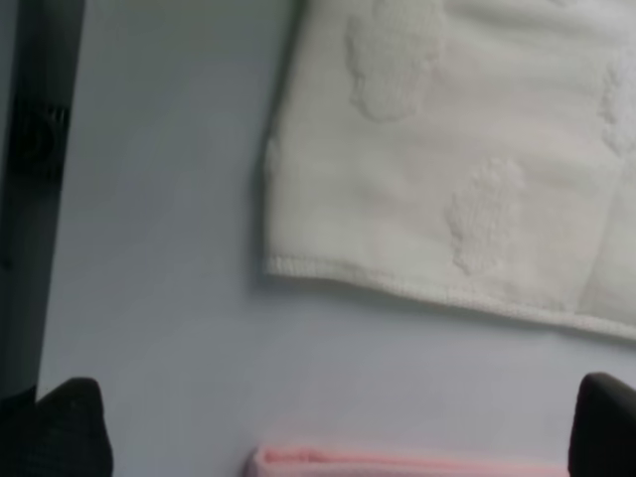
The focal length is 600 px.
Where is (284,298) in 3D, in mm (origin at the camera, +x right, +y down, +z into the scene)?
(-11, 18, 190)

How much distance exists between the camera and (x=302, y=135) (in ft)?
0.619

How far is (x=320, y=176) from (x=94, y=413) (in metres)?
0.101

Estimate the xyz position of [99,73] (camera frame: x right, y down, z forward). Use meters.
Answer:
(-0.066, -0.051, 0.182)

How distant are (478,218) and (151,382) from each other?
118mm

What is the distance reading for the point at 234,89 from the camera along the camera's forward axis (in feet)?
0.613

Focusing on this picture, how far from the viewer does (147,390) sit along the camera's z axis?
0.190 metres

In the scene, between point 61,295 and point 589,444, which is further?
point 61,295

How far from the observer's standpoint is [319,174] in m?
0.188

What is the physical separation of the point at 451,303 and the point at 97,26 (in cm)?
13.9

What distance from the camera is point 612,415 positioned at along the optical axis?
0.103m

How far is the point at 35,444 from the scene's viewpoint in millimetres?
92

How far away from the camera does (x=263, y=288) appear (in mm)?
190

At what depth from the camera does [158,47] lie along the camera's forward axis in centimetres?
18.3

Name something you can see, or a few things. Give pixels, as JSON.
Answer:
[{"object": "pink hem", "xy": [397, 463]}]

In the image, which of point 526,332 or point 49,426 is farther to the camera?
point 526,332

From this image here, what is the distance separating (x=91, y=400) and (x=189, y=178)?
0.300 feet
